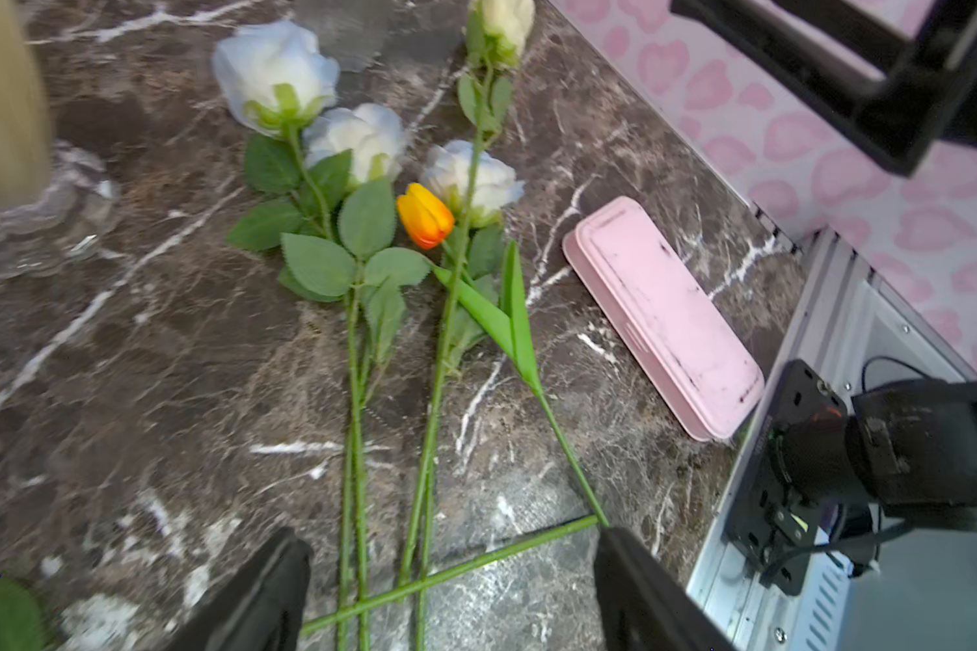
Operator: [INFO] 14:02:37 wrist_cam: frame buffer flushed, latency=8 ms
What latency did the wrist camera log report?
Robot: 8 ms
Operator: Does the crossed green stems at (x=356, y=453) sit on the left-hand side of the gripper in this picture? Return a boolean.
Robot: true
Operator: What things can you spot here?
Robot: Pale roses, an orange tulip, a pink case, a clear glass-like object, black gripper fingers, a metal frame and black equipment with cables.
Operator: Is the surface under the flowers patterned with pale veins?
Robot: Yes, it is.
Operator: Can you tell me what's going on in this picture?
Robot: Several artificial-looking flowers with long green stems lie on a dark marbled surface beside a pink case, with black gripper fingers and other equipment at the edges.
